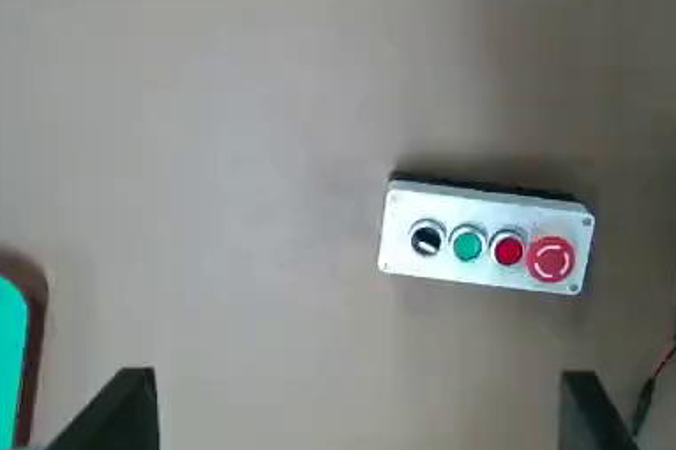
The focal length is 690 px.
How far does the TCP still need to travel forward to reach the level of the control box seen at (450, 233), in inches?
Approx. 15.5 in.

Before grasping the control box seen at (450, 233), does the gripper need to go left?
No.

